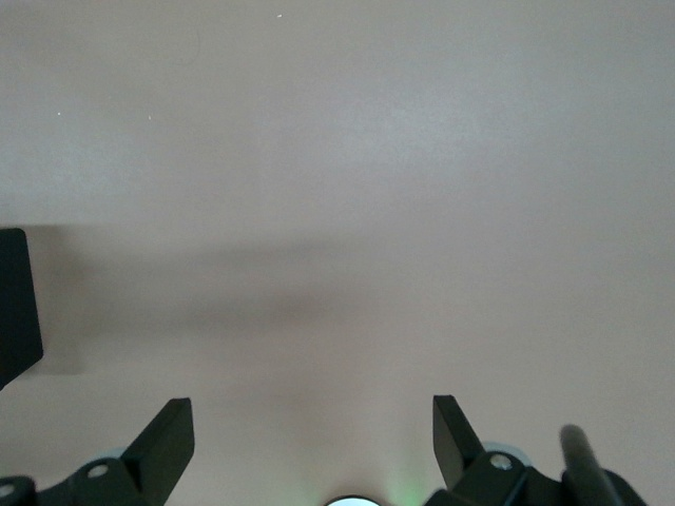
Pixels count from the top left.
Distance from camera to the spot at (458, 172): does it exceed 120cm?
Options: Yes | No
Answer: No
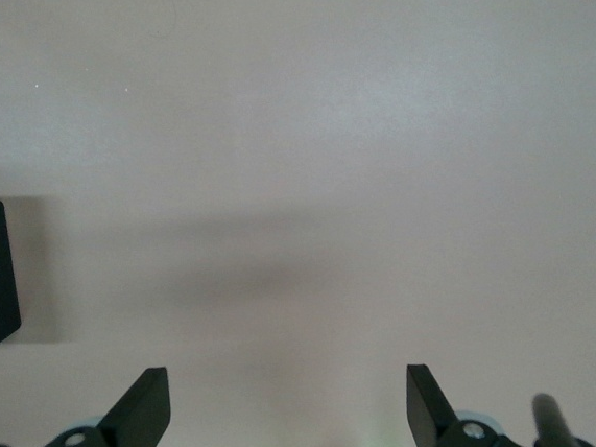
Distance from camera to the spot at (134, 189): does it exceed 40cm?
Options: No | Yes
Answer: Yes
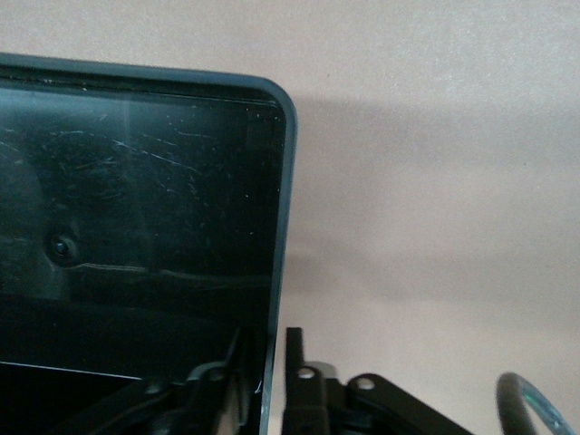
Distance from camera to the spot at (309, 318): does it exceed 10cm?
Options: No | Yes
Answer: Yes
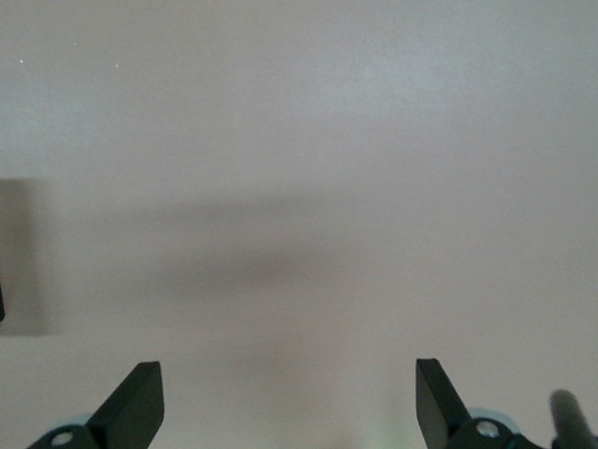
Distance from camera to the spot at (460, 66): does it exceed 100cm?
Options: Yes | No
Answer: No
